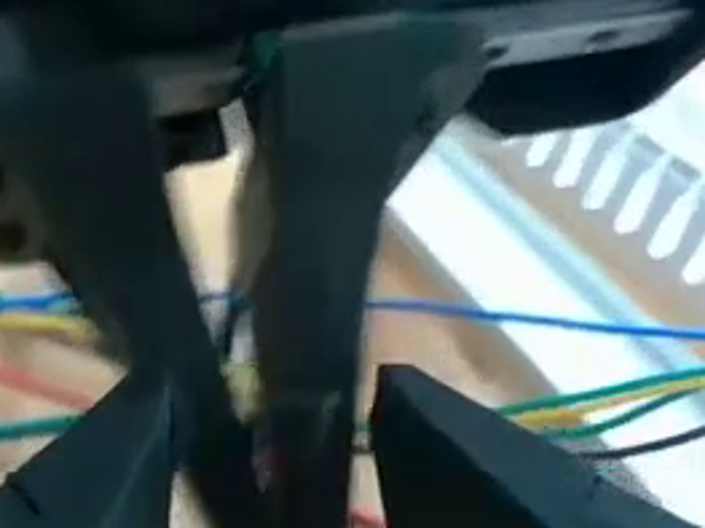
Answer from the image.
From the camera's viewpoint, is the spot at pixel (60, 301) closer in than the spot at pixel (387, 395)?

no

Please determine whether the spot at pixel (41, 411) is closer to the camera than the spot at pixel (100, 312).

no

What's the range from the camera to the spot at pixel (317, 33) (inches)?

4.6

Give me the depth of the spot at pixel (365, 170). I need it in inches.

4.4

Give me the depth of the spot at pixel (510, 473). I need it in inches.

3.1

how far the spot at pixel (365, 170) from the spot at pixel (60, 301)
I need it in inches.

5.9

